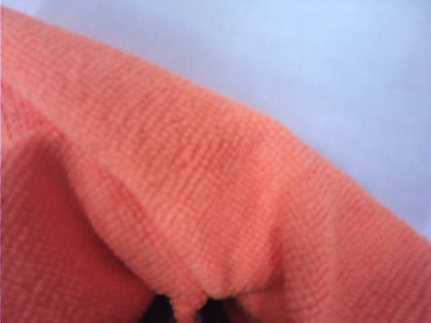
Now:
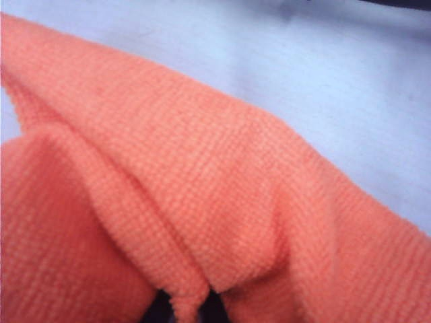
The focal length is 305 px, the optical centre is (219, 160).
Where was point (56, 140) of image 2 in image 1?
moved
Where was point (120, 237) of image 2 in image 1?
moved
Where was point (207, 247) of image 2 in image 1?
moved
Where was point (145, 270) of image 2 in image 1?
moved
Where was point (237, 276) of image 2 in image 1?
moved
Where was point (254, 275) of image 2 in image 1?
moved
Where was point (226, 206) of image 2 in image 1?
moved
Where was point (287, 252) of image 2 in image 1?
moved
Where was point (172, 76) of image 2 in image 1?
moved
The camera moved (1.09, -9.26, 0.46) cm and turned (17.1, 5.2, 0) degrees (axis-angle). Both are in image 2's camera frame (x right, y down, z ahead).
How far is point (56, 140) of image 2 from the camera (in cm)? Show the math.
Same point in image 1: it moved, so can't triangulate
Depth ≈ 7.8 cm
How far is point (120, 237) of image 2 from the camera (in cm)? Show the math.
Same point in image 1: it moved, so can't triangulate
Depth ≈ 7.3 cm
